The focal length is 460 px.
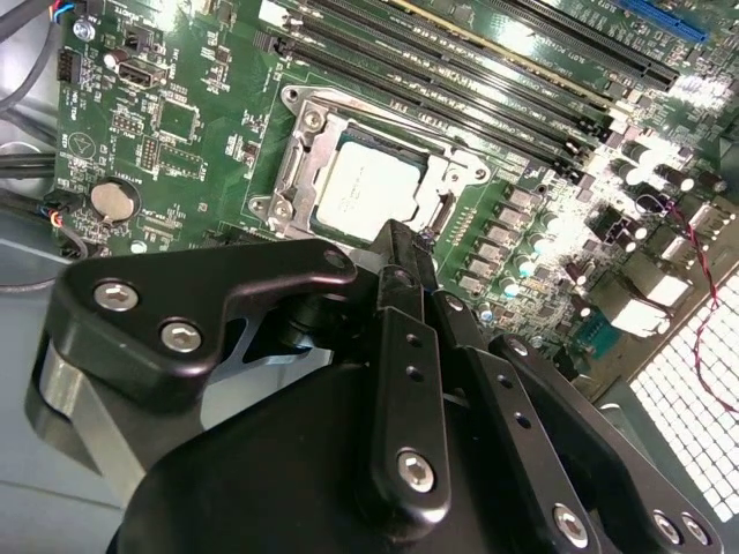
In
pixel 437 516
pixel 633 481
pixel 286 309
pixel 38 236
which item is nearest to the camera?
pixel 437 516

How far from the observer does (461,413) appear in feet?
0.29

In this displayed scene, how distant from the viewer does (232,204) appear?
227mm

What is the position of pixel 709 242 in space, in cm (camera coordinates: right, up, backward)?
(16.7, 1.5, -22.0)

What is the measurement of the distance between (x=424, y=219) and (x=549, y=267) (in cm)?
7.7

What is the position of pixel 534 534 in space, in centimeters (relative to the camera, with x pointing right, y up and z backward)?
(2.3, -3.6, -6.2)

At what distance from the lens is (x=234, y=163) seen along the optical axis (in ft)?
0.71

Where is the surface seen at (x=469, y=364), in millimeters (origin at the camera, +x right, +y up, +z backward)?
(21, -19, -97)

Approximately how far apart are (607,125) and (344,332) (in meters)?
0.16

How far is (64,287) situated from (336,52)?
0.16 m

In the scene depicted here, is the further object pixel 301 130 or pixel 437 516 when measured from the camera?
pixel 301 130

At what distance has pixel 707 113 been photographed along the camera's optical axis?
8.06 inches

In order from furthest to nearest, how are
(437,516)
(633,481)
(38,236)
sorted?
1. (38,236)
2. (633,481)
3. (437,516)

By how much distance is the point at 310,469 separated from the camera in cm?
6.5

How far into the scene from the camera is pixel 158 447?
6.4 cm

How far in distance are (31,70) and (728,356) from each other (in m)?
0.33

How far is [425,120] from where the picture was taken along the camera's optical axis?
20.5 centimetres

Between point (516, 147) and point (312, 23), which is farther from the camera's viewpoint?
point (516, 147)

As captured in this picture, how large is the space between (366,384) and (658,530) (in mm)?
54

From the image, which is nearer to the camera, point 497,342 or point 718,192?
point 497,342

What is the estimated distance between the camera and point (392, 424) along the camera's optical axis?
69 millimetres

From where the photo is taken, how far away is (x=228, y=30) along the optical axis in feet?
0.61

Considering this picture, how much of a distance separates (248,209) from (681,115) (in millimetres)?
207
